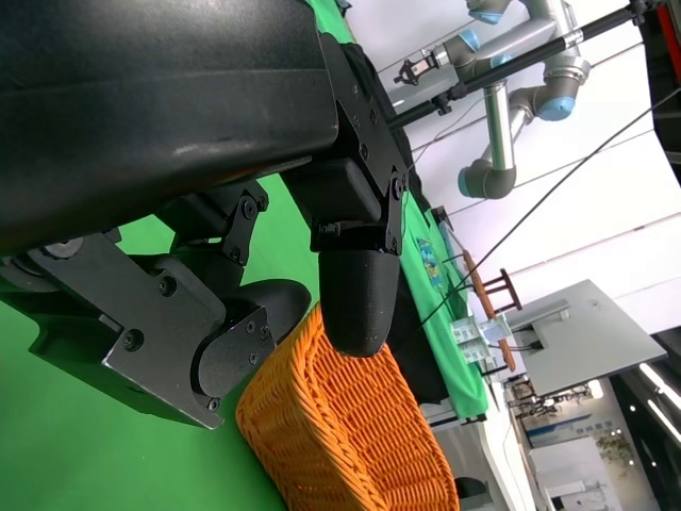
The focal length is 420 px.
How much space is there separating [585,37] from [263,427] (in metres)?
0.78

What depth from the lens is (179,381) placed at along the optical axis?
91 mm

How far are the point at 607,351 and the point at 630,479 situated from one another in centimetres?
507.0

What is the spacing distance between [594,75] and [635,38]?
0.17 metres

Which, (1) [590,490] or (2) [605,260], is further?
(1) [590,490]

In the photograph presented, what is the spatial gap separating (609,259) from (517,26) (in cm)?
106.6

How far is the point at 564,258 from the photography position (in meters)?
1.83

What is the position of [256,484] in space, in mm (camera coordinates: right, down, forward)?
(-69, 173, 313)

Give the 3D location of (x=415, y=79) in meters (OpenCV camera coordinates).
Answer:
(0.211, -0.549, 1.284)

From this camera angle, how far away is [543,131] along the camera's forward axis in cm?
171.0

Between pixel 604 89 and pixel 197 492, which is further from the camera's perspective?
pixel 604 89

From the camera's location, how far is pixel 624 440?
4.76m

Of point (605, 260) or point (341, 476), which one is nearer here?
point (341, 476)

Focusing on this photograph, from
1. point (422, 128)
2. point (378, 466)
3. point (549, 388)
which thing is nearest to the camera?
point (378, 466)

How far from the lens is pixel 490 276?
1.92 m

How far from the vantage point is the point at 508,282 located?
110.5cm

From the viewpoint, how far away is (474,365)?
96.0 centimetres

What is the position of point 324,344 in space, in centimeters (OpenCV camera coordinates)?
(-2.4, 9.0, 42.7)

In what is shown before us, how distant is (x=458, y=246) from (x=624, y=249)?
0.76m

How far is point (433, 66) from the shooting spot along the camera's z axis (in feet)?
4.13

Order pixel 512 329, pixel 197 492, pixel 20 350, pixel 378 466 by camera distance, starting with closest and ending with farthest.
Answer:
pixel 20 350 < pixel 197 492 < pixel 378 466 < pixel 512 329

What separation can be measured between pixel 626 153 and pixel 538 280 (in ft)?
2.08

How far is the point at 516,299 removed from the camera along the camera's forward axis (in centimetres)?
111.6
